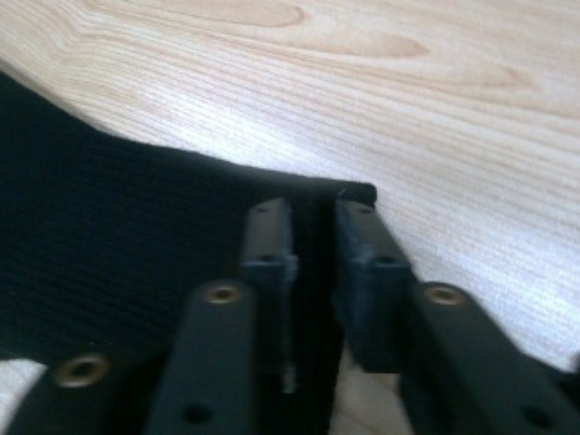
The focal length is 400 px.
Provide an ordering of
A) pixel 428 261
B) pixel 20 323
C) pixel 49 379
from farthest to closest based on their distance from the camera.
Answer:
1. pixel 428 261
2. pixel 20 323
3. pixel 49 379

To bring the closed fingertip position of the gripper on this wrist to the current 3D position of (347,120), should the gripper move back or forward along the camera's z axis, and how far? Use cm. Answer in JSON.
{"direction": "forward", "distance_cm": 2.9}

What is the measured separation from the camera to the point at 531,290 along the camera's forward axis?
11.4 centimetres

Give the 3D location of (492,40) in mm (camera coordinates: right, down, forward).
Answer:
(75, -66, 149)

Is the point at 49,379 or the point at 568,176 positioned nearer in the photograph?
the point at 49,379

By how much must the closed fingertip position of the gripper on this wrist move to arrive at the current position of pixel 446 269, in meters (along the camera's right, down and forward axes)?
(0.043, 0.009, 0.006)

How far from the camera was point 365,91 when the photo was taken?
0.478ft

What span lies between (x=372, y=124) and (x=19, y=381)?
0.446 feet

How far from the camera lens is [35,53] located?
6.75 inches

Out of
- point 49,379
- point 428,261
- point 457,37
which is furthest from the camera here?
point 457,37

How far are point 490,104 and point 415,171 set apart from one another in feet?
0.122

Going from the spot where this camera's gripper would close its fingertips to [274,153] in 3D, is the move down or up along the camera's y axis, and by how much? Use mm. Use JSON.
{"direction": "up", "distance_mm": 29}

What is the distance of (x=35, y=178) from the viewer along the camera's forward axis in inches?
4.93

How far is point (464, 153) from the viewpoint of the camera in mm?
132

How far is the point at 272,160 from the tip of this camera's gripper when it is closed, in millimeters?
38

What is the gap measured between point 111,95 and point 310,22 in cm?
8.7

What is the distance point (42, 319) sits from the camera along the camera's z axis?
91 mm

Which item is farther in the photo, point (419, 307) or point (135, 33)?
point (135, 33)

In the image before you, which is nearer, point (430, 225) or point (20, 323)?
point (20, 323)

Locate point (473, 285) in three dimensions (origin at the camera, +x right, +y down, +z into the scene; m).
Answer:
(0.053, 0.020, 0.116)

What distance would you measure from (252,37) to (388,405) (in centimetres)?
14.2

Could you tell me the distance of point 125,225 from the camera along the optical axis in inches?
4.28

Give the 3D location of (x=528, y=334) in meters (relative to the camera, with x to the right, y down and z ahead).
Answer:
(0.065, 0.032, 0.110)

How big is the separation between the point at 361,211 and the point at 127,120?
0.105 meters

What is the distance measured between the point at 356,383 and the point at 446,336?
4.5 centimetres

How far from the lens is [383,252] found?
0.252 ft

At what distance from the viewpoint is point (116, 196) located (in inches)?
4.59
